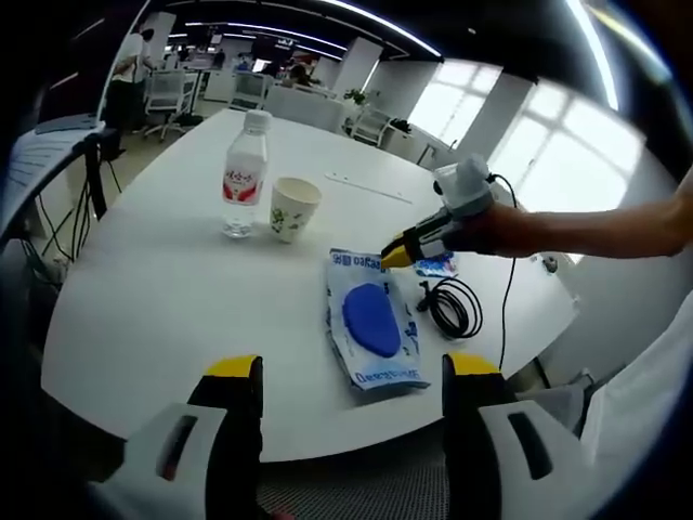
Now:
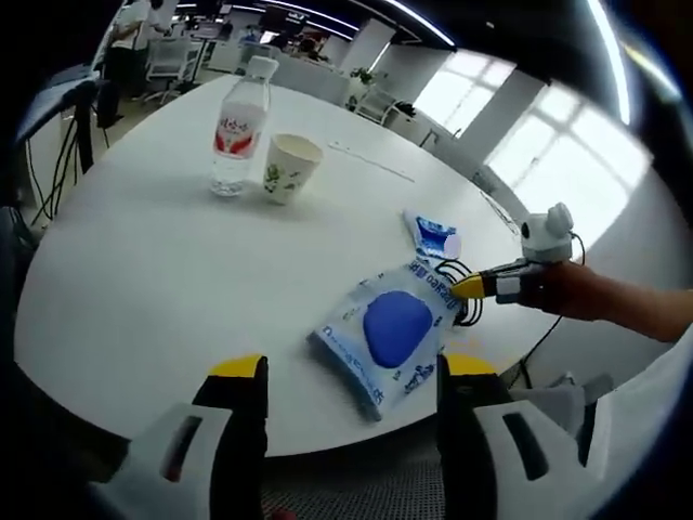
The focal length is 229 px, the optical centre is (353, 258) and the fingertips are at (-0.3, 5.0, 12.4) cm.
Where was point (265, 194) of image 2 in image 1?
[273, 234]
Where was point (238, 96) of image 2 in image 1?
[240, 148]
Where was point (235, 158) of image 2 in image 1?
[243, 204]
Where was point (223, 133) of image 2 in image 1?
[230, 184]
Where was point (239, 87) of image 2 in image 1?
[240, 139]
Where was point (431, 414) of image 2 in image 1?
[438, 419]
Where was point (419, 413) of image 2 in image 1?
[425, 418]
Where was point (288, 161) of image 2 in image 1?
[290, 205]
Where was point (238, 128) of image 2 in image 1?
[243, 179]
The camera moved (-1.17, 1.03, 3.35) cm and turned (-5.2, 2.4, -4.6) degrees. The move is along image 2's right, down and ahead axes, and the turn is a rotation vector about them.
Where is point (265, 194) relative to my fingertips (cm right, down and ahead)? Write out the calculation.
In image 1: (273, 234)
Lens distortion: too large to triangulate
Estimated depth ~ 28.4 cm
Right of the camera ~ -11.8 cm
Down from the camera ~ -8.7 cm
Offset = (right, down, depth) - fingertips = (-11.8, -8.7, 28.4) - (-0.3, 5.0, 12.4) = (-11.5, -13.7, 16.0) cm
Would closing now pinch that exact spot? no
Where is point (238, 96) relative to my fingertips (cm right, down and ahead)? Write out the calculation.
In image 1: (240, 148)
Lens distortion: too large to triangulate
Estimated depth ~ 16.6 cm
Right of the camera ~ -11.6 cm
Down from the camera ~ -16.3 cm
Offset = (right, down, depth) - fingertips = (-11.6, -16.3, 16.6) - (-0.3, 5.0, 12.4) = (-11.3, -21.3, 4.2) cm
Would closing now pinch that exact spot? no
